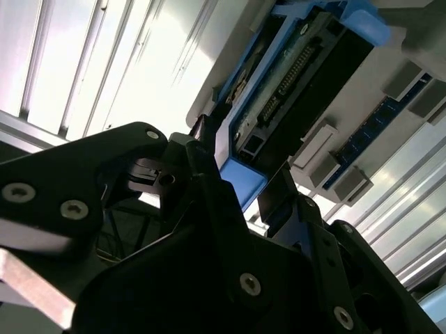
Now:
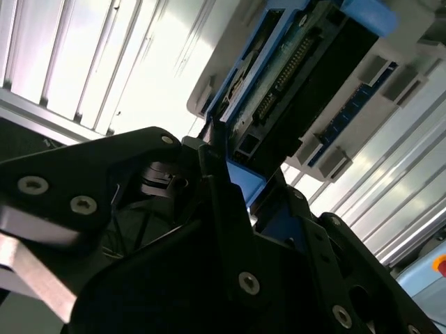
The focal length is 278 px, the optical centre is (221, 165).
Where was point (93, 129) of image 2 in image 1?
hidden
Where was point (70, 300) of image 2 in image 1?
on the gripper
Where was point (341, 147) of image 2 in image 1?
[359, 166]
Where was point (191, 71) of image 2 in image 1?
[191, 81]
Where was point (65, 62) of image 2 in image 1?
[46, 70]
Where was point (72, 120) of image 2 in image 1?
[56, 134]
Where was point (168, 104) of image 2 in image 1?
[165, 117]
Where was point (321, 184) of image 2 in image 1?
[335, 204]
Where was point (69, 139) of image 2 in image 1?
hidden
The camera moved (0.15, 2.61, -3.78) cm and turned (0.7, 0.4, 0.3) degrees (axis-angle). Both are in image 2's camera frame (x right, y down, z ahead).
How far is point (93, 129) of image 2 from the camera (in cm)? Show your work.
In image 1: hidden, so can't triangulate
Depth ≈ 33.7 cm
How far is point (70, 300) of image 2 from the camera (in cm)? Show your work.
In image 1: it moves with the camera, so can't triangulate
Depth ≈ 5.7 cm
